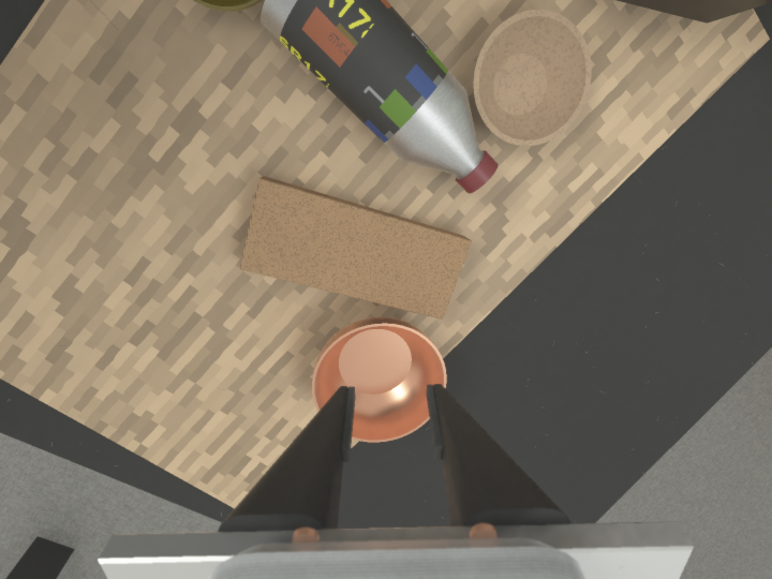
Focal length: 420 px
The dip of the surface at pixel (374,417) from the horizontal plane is 60 degrees.
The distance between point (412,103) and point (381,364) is 9 inches.
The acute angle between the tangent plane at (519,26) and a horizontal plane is 52 degrees.
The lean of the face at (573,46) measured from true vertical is 36 degrees.
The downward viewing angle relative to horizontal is 70 degrees.
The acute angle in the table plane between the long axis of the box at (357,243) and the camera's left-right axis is 17 degrees.
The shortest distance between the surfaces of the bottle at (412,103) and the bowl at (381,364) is 4 inches.
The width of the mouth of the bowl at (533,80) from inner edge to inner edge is 3 inches.
